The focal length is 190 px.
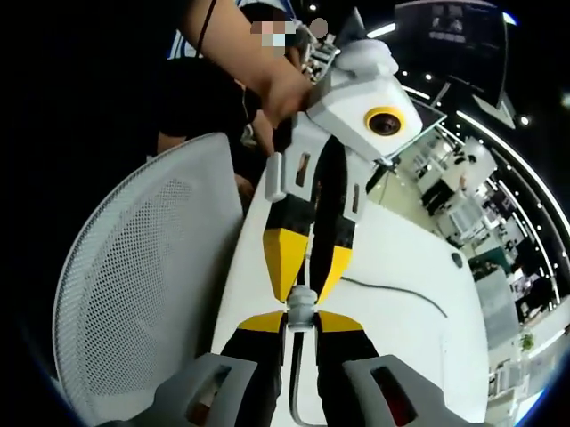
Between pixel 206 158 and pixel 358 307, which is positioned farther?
pixel 358 307

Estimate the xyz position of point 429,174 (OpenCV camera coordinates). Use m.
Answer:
(2.955, -1.011, 3.230)

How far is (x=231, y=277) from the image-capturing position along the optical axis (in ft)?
0.899

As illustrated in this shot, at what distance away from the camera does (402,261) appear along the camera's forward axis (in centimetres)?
47.2

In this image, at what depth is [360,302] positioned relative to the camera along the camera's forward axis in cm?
33.7

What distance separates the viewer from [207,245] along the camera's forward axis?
0.878 feet

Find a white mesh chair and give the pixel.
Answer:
[134, 276]

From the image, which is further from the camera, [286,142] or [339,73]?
[286,142]

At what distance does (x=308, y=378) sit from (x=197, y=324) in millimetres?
185

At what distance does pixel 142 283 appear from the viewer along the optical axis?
0.497 feet

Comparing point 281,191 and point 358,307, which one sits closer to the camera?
point 281,191

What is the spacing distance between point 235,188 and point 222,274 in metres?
0.153

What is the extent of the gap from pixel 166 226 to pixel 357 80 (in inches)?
9.20

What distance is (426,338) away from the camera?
326mm

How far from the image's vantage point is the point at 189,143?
7.97 inches

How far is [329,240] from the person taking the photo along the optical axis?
13.9cm

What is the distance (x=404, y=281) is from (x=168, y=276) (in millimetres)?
518

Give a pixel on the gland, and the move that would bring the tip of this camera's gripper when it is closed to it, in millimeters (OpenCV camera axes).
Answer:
(302,310), offset (2, -5, -15)

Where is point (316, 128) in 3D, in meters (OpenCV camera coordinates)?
(0.016, -0.066, 0.121)
